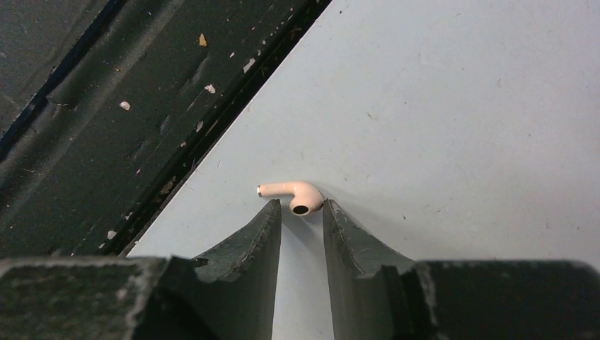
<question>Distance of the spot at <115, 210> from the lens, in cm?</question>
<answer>14.1 cm from the camera.</answer>
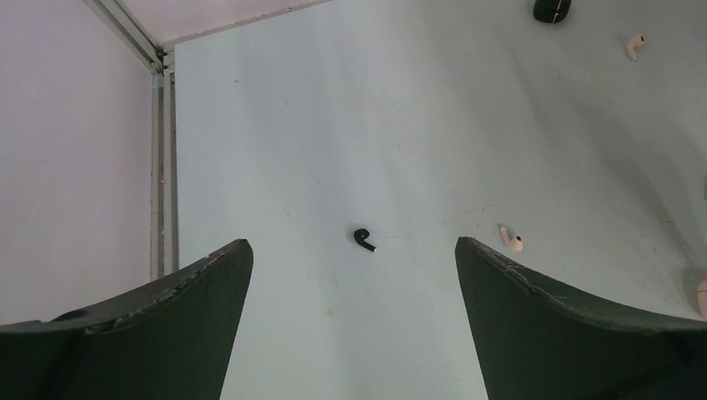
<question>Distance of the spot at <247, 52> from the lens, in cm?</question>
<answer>54.9 cm from the camera.</answer>
